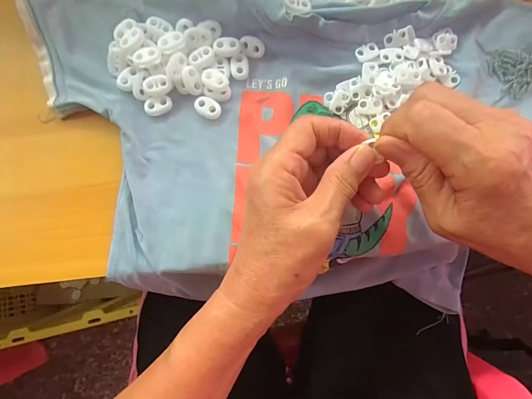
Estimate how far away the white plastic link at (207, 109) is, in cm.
26.5
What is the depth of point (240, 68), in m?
0.268
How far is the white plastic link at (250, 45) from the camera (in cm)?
27.1
